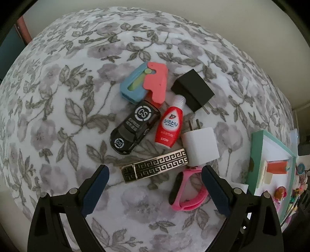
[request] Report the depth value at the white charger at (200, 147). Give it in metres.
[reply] Maybe 0.128 metres.
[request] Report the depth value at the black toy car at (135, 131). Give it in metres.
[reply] Maybe 0.123 metres.
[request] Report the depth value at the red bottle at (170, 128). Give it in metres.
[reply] Maybe 0.134 metres.
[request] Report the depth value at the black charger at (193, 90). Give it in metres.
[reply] Maybe 0.141 metres.
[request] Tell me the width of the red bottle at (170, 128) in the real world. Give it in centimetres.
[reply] Probably around 2.7 centimetres.
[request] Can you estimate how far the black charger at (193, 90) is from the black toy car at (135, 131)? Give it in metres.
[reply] ~0.091 metres
